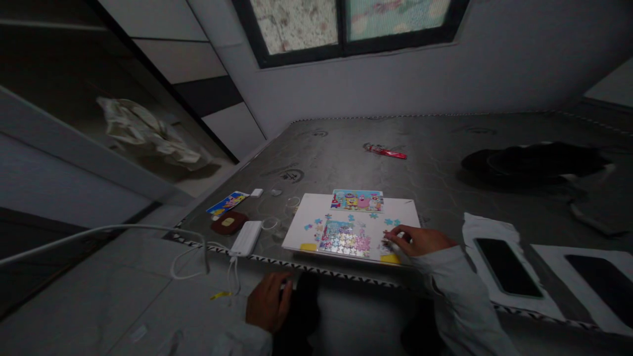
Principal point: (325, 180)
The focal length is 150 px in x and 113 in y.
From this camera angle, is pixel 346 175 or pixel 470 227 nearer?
pixel 470 227

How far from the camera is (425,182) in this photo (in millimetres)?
663

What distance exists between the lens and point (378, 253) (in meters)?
0.357

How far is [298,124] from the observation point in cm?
139.5

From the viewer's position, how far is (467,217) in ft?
1.711

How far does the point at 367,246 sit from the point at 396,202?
0.610 feet

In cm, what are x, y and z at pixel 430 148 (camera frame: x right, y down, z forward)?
(57.7, -23.1, 84.5)

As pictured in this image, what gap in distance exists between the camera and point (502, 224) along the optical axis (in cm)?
48.5

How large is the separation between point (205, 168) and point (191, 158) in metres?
0.279

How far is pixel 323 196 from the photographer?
50.8 cm

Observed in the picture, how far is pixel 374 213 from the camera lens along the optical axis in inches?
17.15

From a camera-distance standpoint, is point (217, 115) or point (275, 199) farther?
point (217, 115)

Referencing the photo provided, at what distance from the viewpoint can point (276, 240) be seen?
54.1cm

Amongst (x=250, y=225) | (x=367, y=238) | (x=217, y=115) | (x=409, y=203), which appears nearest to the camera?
(x=367, y=238)

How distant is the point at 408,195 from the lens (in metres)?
0.618

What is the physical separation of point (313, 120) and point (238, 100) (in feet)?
2.341

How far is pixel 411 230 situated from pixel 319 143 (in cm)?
92.2

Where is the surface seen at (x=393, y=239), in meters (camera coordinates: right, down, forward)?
(0.136, 0.158, 0.309)

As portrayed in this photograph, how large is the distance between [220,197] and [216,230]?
23.7 centimetres

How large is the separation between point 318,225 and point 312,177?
39.9 cm

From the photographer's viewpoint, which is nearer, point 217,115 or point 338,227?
point 338,227

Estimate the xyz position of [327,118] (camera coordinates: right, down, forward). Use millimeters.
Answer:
(7, -739, 1383)

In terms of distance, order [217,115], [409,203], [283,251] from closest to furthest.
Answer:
[409,203], [283,251], [217,115]
